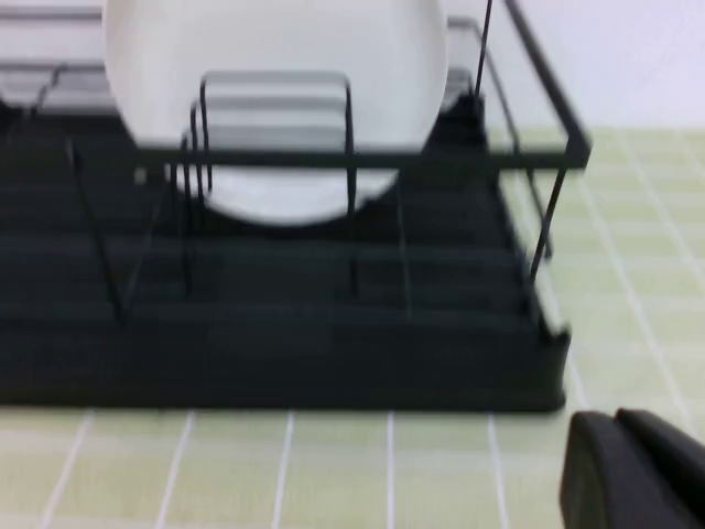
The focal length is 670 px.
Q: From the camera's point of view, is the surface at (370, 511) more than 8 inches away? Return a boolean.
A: true
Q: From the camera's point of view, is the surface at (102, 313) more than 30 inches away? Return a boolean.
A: false
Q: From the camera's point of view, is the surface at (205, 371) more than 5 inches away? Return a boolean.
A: true
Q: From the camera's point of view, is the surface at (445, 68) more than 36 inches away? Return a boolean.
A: false
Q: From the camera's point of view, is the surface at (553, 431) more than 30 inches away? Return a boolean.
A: false
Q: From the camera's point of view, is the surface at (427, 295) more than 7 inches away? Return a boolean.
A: true
